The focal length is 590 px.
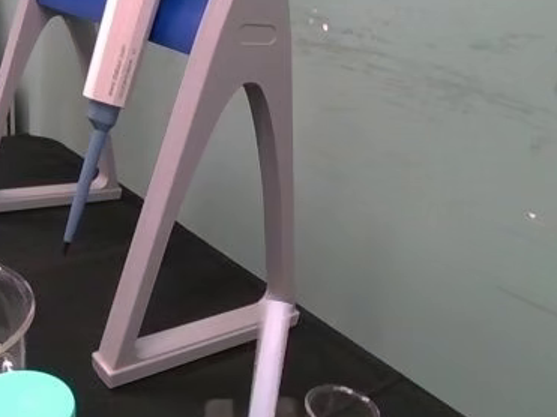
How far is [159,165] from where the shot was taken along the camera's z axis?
0.349 meters

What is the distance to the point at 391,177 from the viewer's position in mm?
746

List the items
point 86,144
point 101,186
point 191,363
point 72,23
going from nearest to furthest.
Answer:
point 191,363 < point 72,23 < point 101,186 < point 86,144

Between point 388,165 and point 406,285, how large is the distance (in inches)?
5.94

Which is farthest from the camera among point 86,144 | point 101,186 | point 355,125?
point 86,144

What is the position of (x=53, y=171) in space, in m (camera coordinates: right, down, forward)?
(-0.272, -0.045, 0.692)

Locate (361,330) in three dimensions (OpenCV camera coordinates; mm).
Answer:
(111, 167, 823)

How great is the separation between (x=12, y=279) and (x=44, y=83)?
1.442m

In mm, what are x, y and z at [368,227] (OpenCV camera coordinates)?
(115, 24, 785)

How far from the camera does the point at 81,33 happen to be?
558 millimetres

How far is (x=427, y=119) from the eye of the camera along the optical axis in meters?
0.697

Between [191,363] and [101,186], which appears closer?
[191,363]

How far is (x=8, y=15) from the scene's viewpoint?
1620mm

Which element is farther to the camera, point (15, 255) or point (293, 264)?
point (15, 255)

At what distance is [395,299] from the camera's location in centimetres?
77.1

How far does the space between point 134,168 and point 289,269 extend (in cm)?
83.1

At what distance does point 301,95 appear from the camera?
2.725 ft

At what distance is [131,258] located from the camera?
0.362 metres

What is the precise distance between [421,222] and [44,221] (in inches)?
16.92

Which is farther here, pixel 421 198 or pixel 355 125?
pixel 355 125

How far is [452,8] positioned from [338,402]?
0.479 m

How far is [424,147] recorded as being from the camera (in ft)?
2.317

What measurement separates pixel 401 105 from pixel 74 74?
94.6 centimetres
